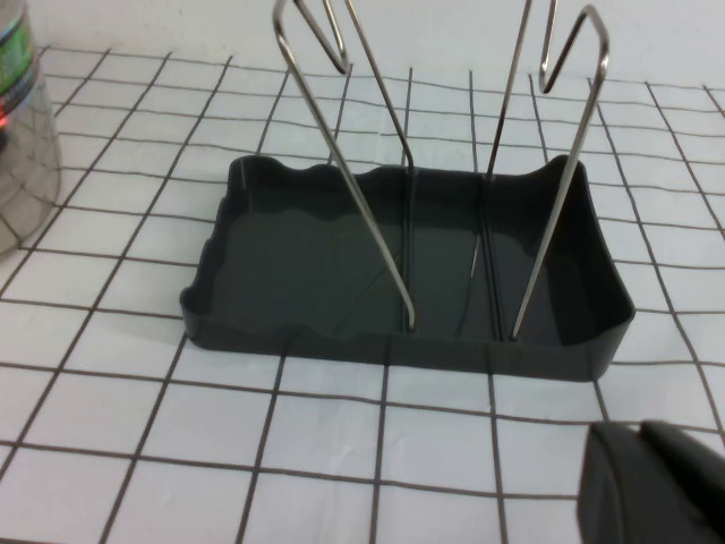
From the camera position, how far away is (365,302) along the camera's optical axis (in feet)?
1.136

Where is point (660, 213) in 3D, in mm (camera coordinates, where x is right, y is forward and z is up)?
(183, 423, 45)

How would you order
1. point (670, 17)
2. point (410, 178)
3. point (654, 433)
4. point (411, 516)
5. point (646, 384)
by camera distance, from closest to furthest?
point (654, 433) → point (411, 516) → point (646, 384) → point (410, 178) → point (670, 17)

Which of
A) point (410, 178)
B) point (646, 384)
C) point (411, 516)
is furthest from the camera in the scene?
point (410, 178)

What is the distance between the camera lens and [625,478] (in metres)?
0.095

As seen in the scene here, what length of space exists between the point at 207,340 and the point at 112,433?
0.180ft

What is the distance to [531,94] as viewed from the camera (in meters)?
0.528

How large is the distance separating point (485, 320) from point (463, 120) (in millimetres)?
205

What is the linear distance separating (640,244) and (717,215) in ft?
0.216

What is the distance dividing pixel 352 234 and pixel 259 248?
5.3 centimetres

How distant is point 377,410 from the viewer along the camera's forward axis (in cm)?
29.1

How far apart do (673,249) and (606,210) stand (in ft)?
0.154

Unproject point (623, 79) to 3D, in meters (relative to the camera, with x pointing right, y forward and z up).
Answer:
(0.208, 0.548, 0.164)

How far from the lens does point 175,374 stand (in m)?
0.301

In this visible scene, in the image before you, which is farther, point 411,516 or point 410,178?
point 410,178

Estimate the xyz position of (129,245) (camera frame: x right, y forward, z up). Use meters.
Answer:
(-0.125, 0.374, 0.023)

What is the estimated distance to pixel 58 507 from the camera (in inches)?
10.06

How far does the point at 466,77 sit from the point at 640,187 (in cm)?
17.2

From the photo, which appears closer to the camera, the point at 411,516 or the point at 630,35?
the point at 411,516

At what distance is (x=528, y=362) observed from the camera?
0.999 feet

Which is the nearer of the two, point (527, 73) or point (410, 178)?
point (410, 178)

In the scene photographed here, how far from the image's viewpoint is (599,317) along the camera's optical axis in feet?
1.109

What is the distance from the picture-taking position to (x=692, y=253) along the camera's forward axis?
0.395 m
